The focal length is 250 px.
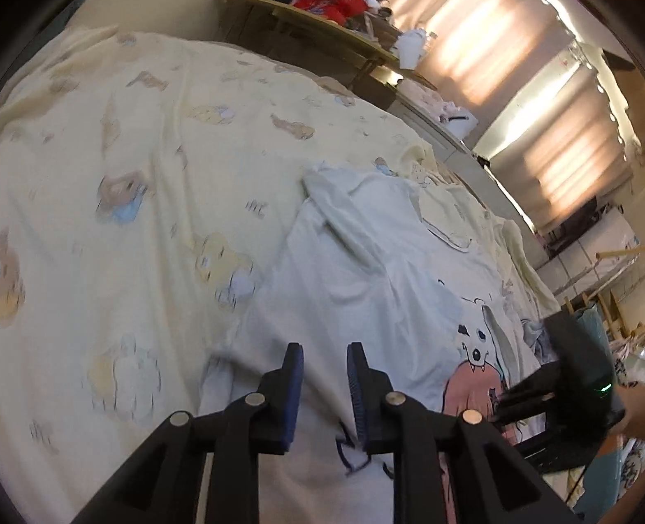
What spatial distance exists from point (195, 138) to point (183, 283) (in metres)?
0.16

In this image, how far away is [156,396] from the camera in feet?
0.31

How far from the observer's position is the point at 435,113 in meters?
1.06

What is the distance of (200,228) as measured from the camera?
163mm

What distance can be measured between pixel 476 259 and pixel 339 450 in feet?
1.44

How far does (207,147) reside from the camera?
0.707 feet

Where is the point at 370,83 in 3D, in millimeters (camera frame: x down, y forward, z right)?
(-896, 1019, 231)

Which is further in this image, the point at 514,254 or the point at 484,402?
the point at 514,254

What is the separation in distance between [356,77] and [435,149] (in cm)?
54.6

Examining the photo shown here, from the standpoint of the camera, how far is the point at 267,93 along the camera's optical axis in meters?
0.36

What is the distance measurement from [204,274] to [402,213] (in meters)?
0.28

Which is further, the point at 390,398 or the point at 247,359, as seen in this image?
the point at 247,359

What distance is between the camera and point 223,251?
16.4cm

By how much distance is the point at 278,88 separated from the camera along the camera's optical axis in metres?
0.39

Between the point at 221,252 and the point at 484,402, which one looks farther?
the point at 484,402

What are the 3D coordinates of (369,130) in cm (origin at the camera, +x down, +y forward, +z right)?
(-26.0, 44.7, 9.1)

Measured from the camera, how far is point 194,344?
12.1 centimetres
